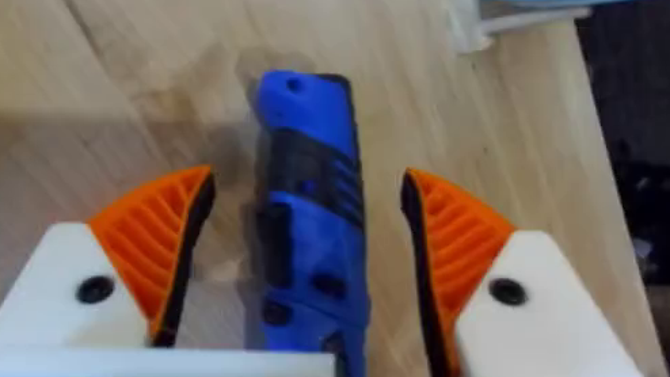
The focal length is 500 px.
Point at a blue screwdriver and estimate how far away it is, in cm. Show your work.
Position in the image: (307, 204)
Edge pixels: (259, 247), (363, 242)
Apparent span = sqrt((363 - 259)^2 + (247 - 242)^2) = 104 px
True span ≈ 4.4 cm
Distance from the camera = focal length * true span / apparent span = 500 * 4.4 / 104 = 21.2 cm
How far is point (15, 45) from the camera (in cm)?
17.3
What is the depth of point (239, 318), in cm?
23.2
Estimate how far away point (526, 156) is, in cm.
36.0
